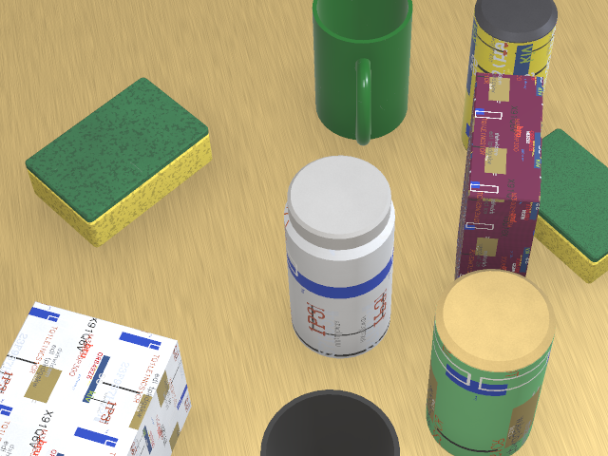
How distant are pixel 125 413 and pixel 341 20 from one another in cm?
34.7

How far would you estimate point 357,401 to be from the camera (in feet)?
2.368

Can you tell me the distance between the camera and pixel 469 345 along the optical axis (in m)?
0.709

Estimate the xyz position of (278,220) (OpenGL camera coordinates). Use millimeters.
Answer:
(-17, 5, -911)

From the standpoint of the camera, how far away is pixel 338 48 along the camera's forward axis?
87.8 centimetres

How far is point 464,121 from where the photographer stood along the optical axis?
3.027 feet

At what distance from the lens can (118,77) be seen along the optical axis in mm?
992

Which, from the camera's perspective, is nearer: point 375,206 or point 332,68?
point 375,206

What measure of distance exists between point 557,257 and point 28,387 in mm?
363

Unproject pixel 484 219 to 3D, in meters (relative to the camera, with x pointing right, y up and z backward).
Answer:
(0.099, 0.004, -0.722)

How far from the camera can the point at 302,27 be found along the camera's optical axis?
101.7 cm

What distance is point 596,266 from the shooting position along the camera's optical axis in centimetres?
85.5

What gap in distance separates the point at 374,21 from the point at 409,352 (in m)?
0.248

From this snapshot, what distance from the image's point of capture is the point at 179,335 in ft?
2.819

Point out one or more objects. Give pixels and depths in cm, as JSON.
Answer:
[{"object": "mug", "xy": [362, 66], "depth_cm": 87.3}, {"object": "can", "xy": [487, 362], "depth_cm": 70.3}]

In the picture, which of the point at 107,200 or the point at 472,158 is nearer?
the point at 472,158

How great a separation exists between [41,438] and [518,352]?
10.48 inches

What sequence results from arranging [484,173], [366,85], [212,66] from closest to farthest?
[484,173]
[366,85]
[212,66]
